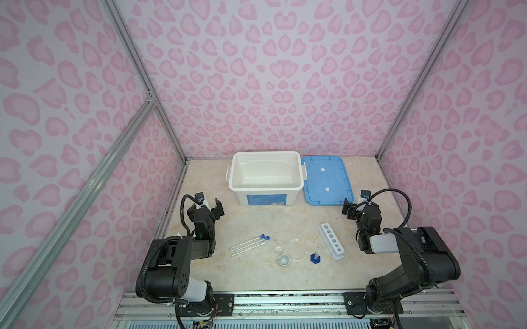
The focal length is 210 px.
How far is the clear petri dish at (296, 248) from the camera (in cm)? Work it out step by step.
Endpoints: (296, 237), (296, 260)
Real size ~ 9.3 cm
Apparent size = 260 - 237 = 23 px
Depth = focal length * real size / apparent size = 210 * 9.3 / 23 = 84.9 cm
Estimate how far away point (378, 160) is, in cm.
125.5
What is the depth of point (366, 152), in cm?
126.5
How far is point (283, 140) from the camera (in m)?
1.170
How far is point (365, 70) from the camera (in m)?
0.888
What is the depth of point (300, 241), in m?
0.897
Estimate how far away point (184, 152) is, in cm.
123.1
